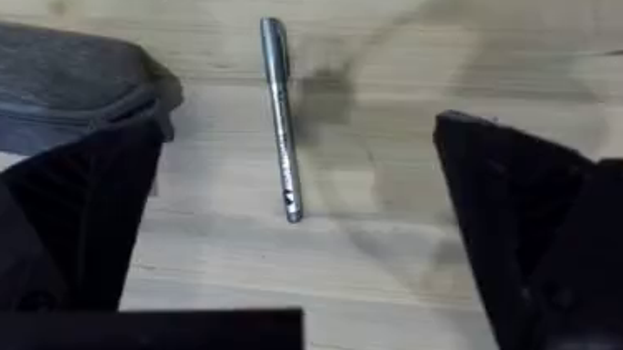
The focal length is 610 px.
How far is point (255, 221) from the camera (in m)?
0.43
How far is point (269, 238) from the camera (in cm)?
43.0
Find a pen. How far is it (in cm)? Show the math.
Position in the image: (274, 32)
Opposite edges: (271, 19), (296, 222)
Apparent size = sqrt((296 - 271)^2 + (222 - 19)^2) = 205 px
Real size: about 14.0 cm
Depth = focal length * real size / apparent size = 610 * 14.0 / 205 = 41.7 cm
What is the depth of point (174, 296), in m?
0.45
